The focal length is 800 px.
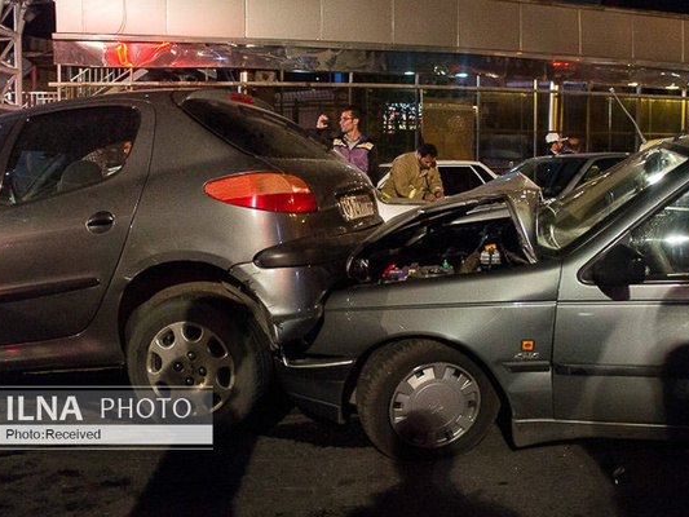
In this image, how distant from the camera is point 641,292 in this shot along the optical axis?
3.66 m

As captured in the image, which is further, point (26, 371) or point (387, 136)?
point (387, 136)

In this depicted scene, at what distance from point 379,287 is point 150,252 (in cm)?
125

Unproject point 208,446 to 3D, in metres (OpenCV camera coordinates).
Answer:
(-0.73, 1.01, 4.32)

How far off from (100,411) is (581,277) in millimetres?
2907

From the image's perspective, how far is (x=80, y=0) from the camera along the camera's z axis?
40.8ft

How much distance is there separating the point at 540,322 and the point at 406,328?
2.07ft

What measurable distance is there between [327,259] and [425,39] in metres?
10.6

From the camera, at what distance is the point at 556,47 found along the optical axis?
15.4 metres

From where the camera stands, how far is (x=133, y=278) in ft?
14.3

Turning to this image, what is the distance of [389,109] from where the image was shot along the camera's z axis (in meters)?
14.8

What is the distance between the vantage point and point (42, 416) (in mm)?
4735

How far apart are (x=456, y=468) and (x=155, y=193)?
2131 millimetres

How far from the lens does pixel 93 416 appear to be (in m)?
4.74

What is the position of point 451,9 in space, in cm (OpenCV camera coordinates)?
(193, -447, 1441)

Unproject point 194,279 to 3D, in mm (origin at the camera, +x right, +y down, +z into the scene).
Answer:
(-843, 120, 4523)

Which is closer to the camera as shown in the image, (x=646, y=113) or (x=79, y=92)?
(x=79, y=92)

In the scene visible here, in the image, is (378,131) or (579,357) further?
(378,131)

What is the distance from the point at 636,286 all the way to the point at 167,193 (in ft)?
7.97

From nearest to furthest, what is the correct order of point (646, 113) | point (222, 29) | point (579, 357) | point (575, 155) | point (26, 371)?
point (579, 357) → point (26, 371) → point (575, 155) → point (222, 29) → point (646, 113)

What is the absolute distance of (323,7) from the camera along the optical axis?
13.4 meters

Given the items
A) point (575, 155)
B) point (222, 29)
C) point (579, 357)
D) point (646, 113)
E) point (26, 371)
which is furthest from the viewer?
point (646, 113)

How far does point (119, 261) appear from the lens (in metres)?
4.35
